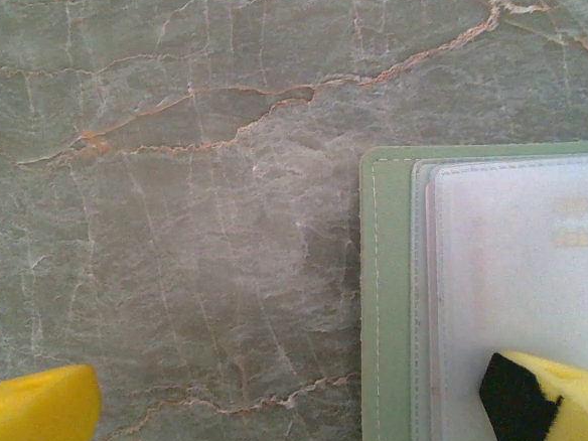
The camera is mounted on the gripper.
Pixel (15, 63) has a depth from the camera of 12.9 centimetres.
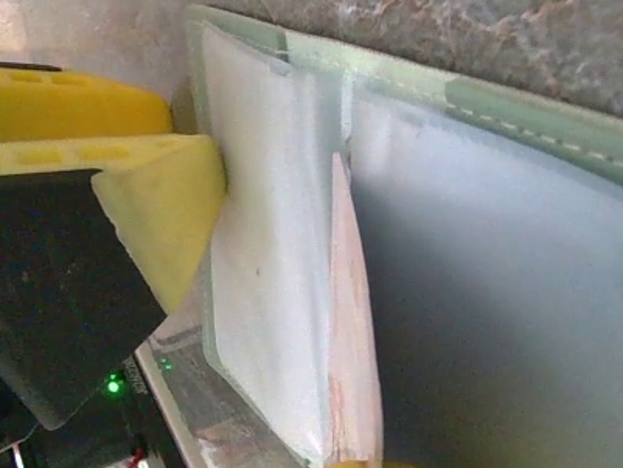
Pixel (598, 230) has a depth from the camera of 6.0 centimetres.
